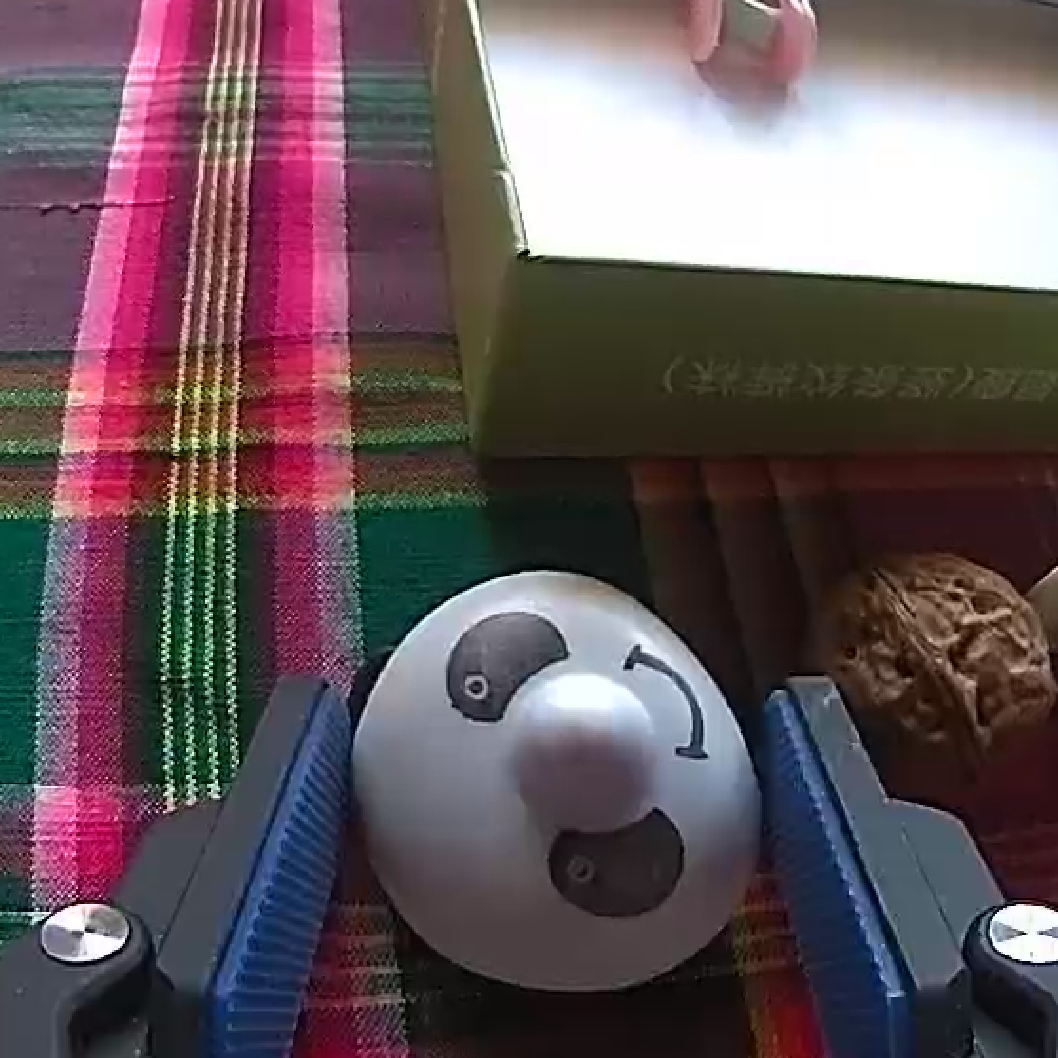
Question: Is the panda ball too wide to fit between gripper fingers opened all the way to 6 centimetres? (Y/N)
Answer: N

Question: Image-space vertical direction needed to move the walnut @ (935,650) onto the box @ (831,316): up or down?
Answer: Up

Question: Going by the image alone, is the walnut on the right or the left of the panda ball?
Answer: Right

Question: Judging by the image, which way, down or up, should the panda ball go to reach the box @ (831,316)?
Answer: Up

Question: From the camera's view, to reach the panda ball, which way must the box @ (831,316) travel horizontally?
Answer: Left

